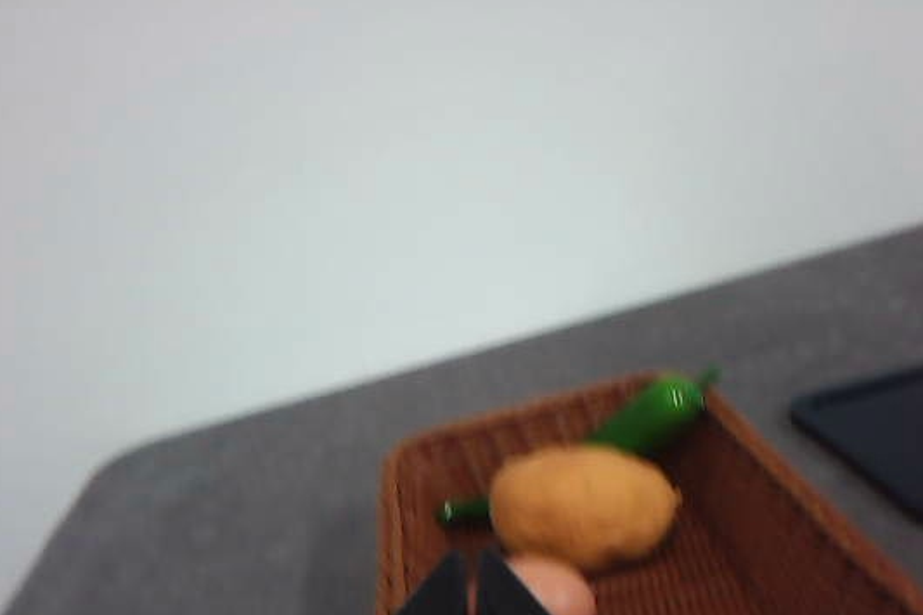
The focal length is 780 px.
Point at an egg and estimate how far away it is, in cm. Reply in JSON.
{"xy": [556, 586], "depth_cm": 34.5}
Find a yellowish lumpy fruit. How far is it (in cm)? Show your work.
Pixel: (591, 504)
Edges: (492, 481), (668, 527)
Apparent size = √((668 − 492)² + (527 − 481)²) = 182 px
Physical size ≈ 9.0 cm
Depth = focal length × physical size / apparent size = 780 × 9.0 / 182 = 38.6 cm
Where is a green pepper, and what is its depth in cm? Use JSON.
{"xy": [660, 413], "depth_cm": 42.6}
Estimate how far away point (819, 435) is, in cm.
48.4
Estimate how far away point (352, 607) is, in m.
0.445
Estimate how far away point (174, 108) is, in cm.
65.8
